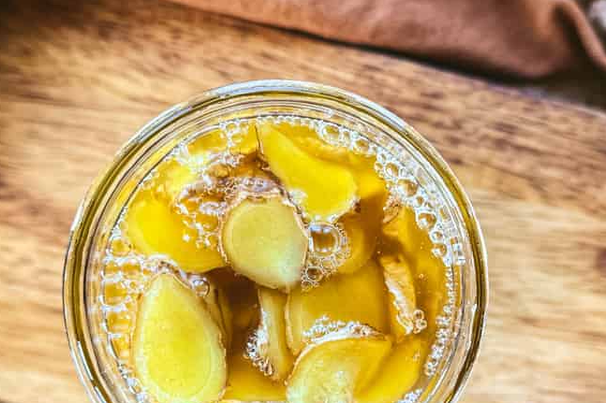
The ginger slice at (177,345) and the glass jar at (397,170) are sixty-six millimetres apart.
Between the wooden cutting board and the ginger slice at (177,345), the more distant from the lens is the wooden cutting board.
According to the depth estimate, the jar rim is two hundred forty-nine millimetres from the camera.
